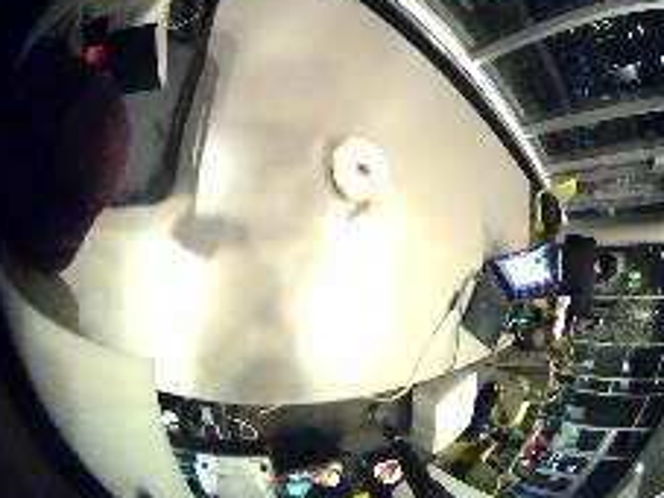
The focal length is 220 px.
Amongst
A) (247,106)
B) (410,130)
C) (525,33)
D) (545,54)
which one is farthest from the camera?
(545,54)

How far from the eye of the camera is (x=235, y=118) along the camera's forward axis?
0.31 m

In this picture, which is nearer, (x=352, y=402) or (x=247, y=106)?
(x=247, y=106)

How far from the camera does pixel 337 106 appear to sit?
380mm

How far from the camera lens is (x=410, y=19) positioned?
0.88 m

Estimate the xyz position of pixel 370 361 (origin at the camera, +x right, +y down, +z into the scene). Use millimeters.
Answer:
(73, 253, 467)

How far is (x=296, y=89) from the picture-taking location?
0.34 metres

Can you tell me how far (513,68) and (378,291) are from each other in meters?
3.22

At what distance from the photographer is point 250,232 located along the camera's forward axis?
34.6 centimetres

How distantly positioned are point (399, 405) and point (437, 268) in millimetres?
1429

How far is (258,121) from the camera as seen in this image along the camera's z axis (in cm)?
32.6

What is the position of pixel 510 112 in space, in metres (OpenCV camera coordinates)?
(1.830, -1.398, 1.506)

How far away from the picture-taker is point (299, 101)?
0.35m

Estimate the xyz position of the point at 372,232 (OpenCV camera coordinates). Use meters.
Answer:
(0.082, -0.032, 0.443)

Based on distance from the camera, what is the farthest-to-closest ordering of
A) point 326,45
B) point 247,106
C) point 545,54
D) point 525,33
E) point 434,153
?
point 545,54, point 525,33, point 434,153, point 326,45, point 247,106

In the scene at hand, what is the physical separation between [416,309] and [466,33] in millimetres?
2392

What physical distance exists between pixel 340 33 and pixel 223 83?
296 millimetres

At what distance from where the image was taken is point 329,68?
0.36 metres

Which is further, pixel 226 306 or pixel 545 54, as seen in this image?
pixel 545 54

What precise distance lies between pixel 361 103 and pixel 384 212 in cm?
24.1

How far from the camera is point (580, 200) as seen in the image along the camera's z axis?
2.34m

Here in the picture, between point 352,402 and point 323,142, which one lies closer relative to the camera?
point 323,142

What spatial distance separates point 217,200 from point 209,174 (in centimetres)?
4.2
